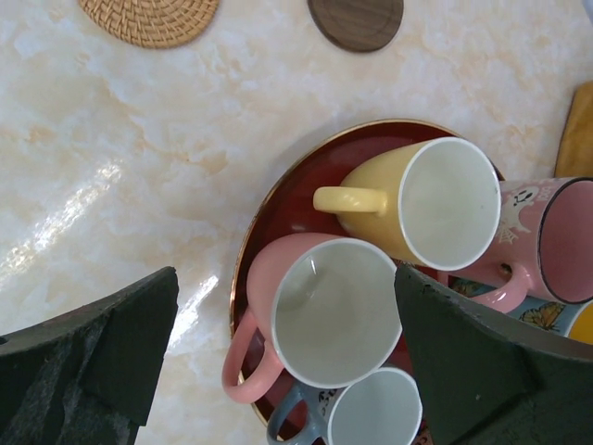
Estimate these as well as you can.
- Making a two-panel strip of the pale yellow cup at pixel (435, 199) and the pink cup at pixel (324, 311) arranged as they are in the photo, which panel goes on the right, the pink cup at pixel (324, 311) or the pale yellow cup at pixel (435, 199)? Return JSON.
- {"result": "the pale yellow cup"}
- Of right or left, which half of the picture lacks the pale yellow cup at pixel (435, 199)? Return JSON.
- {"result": "left"}
